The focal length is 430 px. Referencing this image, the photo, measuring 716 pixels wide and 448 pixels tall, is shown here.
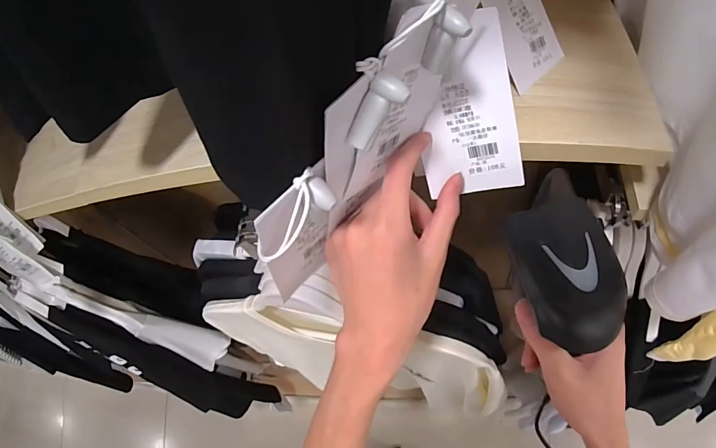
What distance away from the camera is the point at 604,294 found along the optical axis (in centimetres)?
23.5

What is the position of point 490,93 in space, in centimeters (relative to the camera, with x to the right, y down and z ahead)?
(8.9, -9.5, 28.5)

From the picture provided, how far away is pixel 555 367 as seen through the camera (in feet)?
0.855

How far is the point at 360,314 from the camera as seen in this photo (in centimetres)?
29.7

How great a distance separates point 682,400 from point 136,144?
3.339ft

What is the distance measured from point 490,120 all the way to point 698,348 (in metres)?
0.232

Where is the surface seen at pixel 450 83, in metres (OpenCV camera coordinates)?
(0.062, -0.101, 0.290)

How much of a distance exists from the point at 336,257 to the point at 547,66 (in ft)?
0.780

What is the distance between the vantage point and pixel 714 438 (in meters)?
1.029

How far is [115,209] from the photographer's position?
122.5 centimetres

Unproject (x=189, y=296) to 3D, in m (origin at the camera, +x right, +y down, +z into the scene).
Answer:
(-0.330, 0.126, 0.777)

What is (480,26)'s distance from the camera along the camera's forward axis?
260mm

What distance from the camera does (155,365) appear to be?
748mm

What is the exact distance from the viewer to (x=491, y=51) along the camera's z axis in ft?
0.879

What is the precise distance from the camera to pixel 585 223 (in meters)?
0.253
